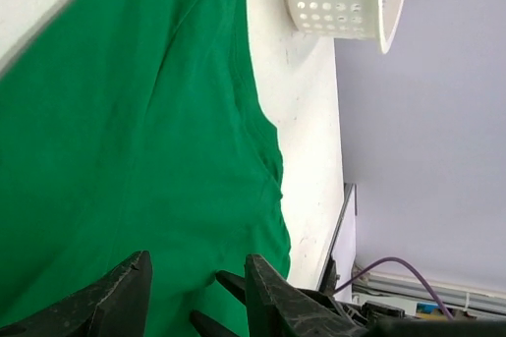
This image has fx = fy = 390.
Prompt: Determine the axial distance between the fingertips and the white basket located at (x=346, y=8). (in cm)
Response: Approx. 26.2 centimeters.

Prompt: What distance along the pointing axis separates the jaws from the green cloth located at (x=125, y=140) (cm)?
Response: Approx. 5.9 centimeters.

Prompt: Check whether the green cloth lies right of the TCP. Reply YES or NO.
Response: NO.

Prompt: Sideways, where's the white basket compared to the fingertips (cm)?
Response: 11.8 centimeters right.

